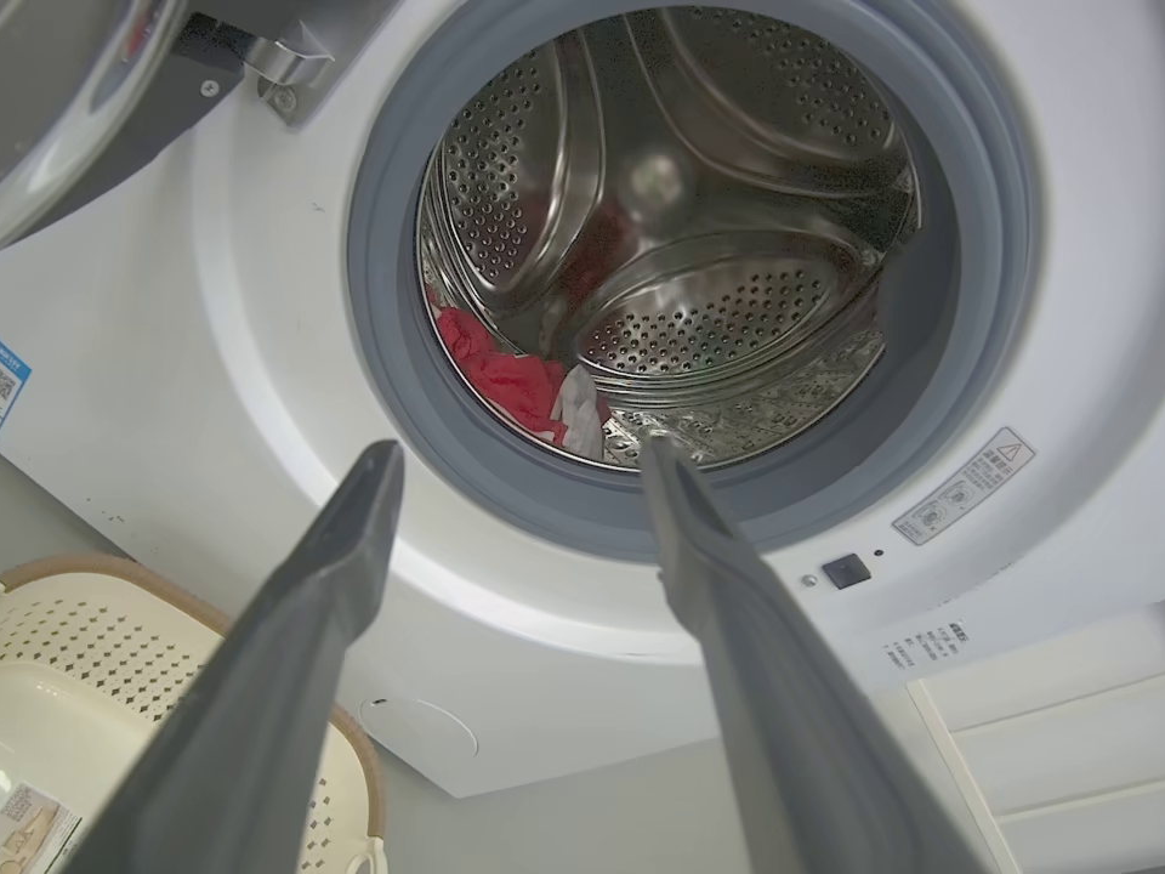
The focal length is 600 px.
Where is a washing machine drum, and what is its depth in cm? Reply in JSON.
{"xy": [714, 228], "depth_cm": 65.7}
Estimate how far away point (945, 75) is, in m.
0.237
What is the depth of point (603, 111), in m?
0.603
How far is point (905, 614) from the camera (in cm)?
36.6
